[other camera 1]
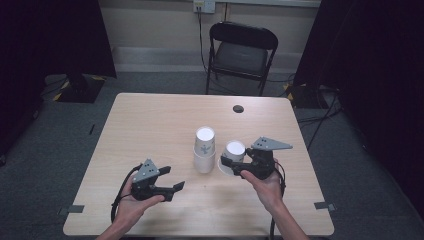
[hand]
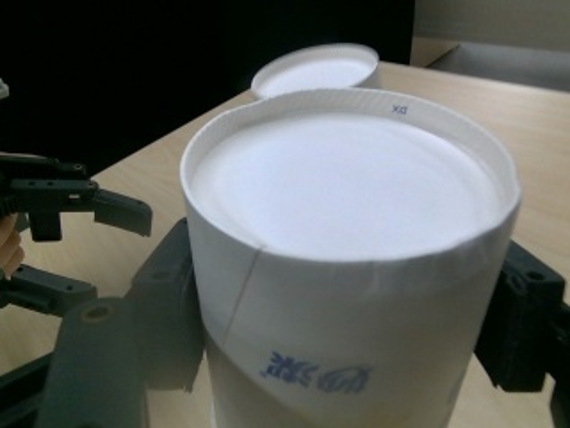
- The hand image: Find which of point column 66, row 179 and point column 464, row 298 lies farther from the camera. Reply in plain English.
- Point column 66, row 179 is more distant.
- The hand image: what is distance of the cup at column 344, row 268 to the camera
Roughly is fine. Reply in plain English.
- Close to 52 millimeters.
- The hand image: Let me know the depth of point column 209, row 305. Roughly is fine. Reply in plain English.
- Depth: 69 millimeters.
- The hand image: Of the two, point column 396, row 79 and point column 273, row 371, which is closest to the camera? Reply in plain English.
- Going with point column 273, row 371.
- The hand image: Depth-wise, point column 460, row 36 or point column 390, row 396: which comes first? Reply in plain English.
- Point column 390, row 396 is closer to the camera.
